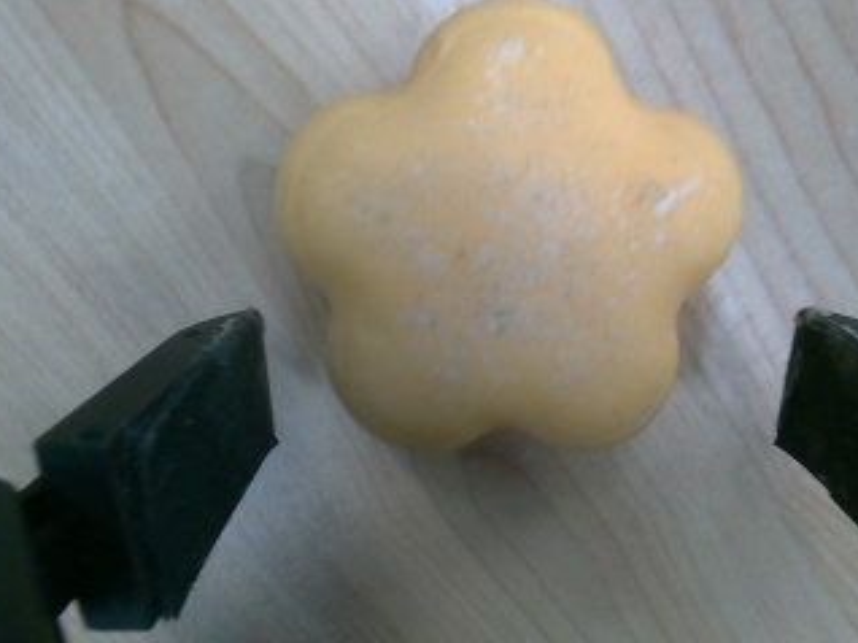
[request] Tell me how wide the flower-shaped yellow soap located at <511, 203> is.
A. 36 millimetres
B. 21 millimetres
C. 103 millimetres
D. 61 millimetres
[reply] D
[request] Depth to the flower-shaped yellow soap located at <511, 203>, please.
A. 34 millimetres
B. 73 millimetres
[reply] B
